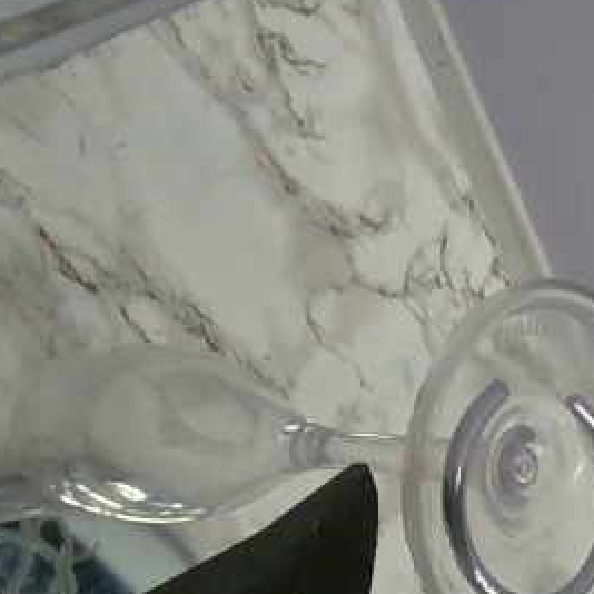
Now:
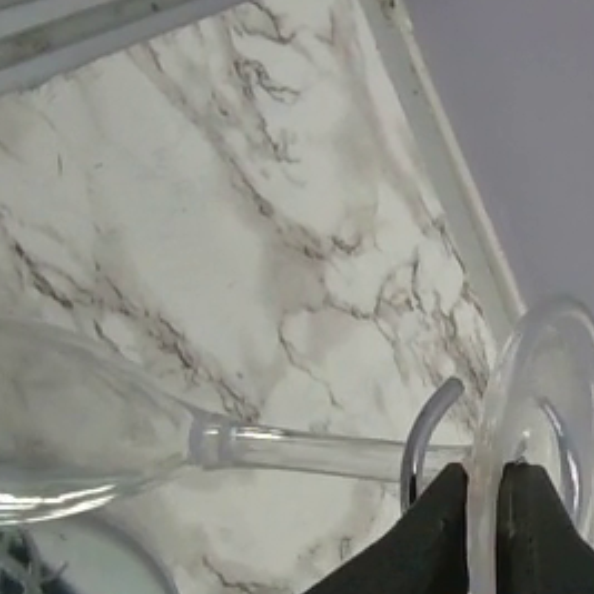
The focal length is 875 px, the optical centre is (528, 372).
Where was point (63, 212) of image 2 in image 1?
[86, 194]
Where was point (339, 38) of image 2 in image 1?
[364, 8]
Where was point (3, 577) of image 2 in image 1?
[36, 561]
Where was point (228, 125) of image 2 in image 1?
[252, 101]
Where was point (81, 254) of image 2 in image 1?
[105, 237]
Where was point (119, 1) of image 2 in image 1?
out of view
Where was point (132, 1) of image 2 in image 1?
out of view
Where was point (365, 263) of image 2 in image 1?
[393, 241]
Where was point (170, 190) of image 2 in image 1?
[194, 169]
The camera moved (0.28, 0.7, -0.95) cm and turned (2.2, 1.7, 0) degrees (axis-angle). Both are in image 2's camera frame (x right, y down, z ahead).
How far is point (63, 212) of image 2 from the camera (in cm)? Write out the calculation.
Same point in image 1: (86, 194)
Lens distortion: small
With the camera's turn undone = (86, 194) rotated by (-2.2, -1.7, 0) degrees = (56, 226)
Shift in y = 226 - 212 = 14 px
Pixels from centre = 226 - 372 = -146 px
Depth = (focal length * move down - pixels from centre * move ahead) / shift = (875 * 0.7 - (-146) * (-0.95)) / 14 = (612.5 - 138.7) / 14 = 473.8 / 14 = 33.8 cm
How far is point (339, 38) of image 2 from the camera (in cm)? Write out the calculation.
Same point in image 1: (364, 8)
Lens distortion: small
With the camera's turn undone = (364, 8) rotated by (-2.2, -1.7, 0) degrees = (340, 45)
Shift in y = 45 - 38 = 7 px, too small to triangulate
Depth by eye ≈ 43.3 cm
